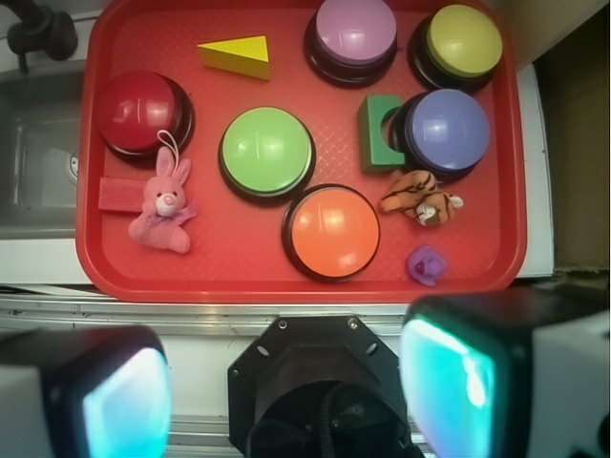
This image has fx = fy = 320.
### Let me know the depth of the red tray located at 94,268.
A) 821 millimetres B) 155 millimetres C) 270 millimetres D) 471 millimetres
C

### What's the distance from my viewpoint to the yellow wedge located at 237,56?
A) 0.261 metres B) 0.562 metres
A

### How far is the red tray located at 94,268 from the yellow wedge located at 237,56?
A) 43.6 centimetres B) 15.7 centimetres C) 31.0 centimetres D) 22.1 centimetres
D

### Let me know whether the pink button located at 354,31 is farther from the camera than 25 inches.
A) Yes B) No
B

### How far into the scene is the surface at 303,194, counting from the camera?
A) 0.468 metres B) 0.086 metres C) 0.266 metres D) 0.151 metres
C

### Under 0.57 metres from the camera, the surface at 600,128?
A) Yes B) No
A

